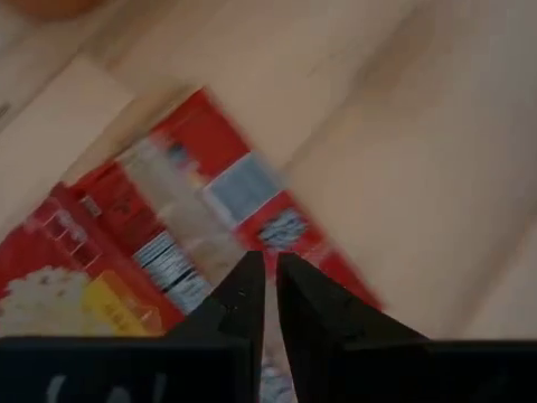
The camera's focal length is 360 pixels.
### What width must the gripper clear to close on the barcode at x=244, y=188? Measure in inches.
1.6 in

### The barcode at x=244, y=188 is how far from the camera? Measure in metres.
0.224 m

